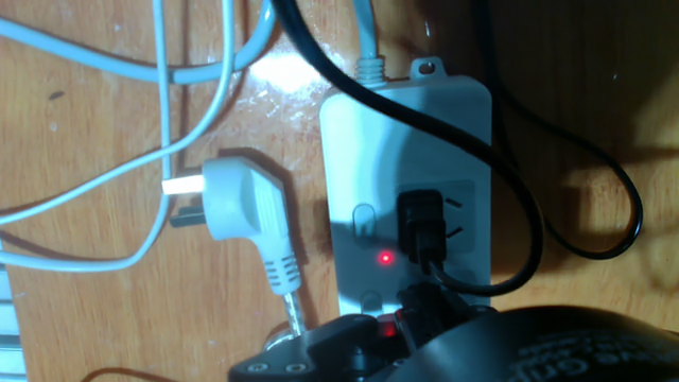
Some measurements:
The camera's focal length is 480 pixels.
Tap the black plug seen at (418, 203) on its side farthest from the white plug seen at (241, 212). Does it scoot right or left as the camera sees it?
left
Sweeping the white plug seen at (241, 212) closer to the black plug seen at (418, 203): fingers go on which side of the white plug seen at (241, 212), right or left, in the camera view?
left
